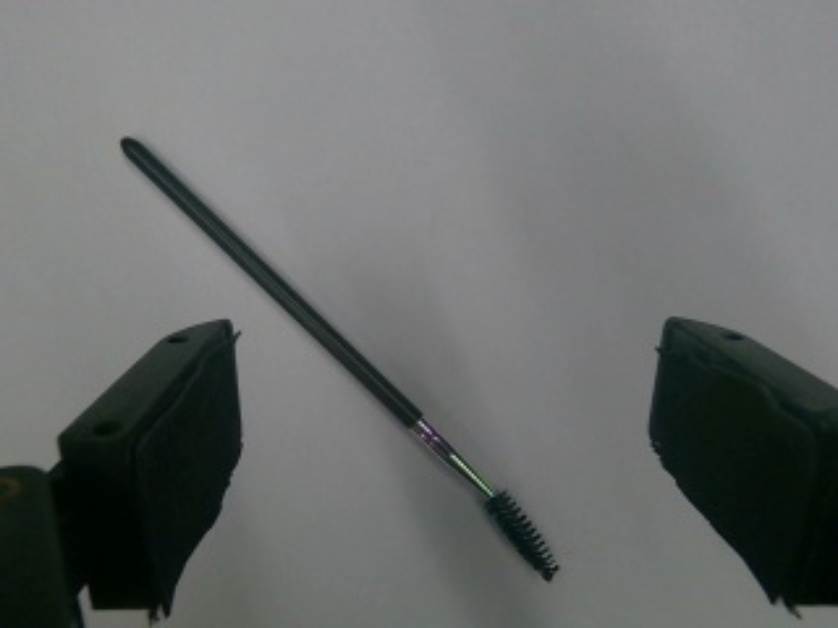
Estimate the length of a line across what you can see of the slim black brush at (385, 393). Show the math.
Physical span ≈ 17.2 cm
Edges: (135, 140), (556, 566)
Apparent span = sqrt((556 - 135)^2 + (566 - 140)^2) = 599 px
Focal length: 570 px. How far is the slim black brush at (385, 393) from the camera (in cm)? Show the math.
Depth = focal length * physical span / apparent span = 570 * 17.2 / 599 = 16.4 cm
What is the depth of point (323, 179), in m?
0.17
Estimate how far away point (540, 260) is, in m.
0.17
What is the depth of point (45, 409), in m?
0.17
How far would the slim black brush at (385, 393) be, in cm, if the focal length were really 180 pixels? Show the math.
Depth = focal length * physical span / apparent span = 180 * 17.2 / 599 = 5.2 cm
